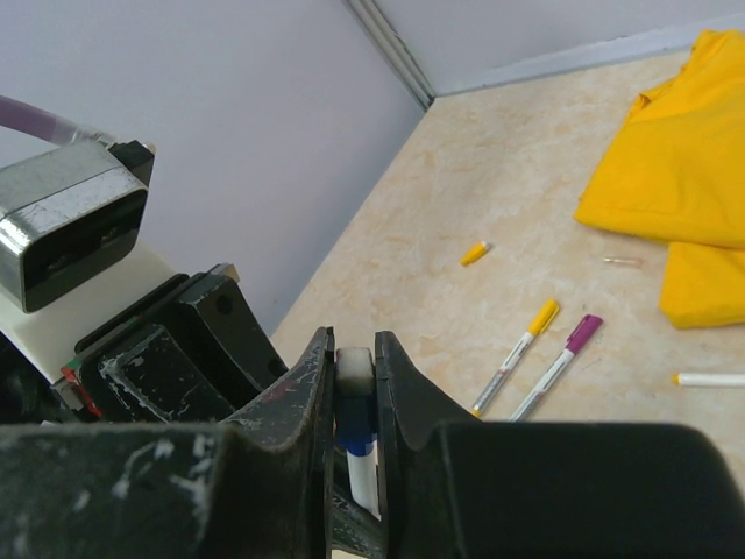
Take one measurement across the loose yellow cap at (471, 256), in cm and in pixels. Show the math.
Real size ≈ 3.8 cm
Opposite edges: (463, 265), (485, 243)
Apparent size = sqrt((485 - 463)^2 + (265 - 243)^2) = 31 px
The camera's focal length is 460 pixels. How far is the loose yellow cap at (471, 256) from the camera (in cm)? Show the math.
Depth = focal length * real size / apparent size = 460 * 3.8 / 31 = 56.4 cm
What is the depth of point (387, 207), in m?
0.77
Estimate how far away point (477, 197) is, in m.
0.63
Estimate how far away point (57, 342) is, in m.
0.15
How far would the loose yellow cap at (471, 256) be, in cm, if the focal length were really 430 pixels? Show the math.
Depth = focal length * real size / apparent size = 430 * 3.8 / 31 = 52.7 cm
